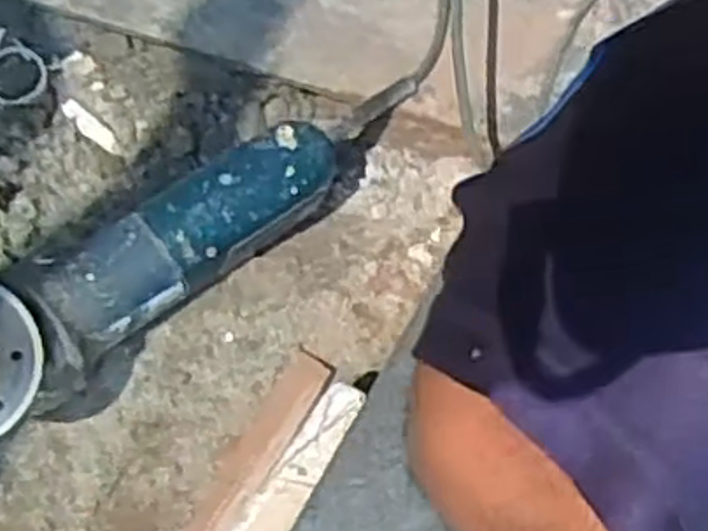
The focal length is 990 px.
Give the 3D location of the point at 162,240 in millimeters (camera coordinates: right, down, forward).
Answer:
(-107, -12, 590)

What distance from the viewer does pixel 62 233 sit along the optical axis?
2.191 feet

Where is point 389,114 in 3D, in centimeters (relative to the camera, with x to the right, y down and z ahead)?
(2.4, -9.4, 64.9)

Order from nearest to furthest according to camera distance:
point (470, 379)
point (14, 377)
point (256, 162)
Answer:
point (470, 379) < point (14, 377) < point (256, 162)

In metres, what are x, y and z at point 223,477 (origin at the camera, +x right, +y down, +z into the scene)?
(-0.080, 0.131, 0.619)

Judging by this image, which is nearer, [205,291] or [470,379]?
[470,379]

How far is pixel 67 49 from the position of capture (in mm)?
748

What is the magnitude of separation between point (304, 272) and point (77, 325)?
5.48 inches

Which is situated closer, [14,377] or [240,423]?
[14,377]

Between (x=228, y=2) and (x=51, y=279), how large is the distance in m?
0.233

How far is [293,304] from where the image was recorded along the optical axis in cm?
63.0

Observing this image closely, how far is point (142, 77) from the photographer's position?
0.728 meters

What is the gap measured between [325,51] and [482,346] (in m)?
0.491

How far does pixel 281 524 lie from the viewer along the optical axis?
0.532m

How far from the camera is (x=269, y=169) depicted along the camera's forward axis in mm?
607

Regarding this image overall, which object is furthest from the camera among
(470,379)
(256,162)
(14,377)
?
(256,162)

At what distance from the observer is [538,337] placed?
20.4 centimetres

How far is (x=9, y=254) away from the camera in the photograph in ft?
2.135

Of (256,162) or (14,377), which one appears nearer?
(14,377)

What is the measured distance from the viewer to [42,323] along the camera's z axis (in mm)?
563

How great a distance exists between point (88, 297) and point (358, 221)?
180 millimetres

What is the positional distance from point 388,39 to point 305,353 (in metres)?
0.213

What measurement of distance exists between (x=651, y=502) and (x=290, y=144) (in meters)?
0.456
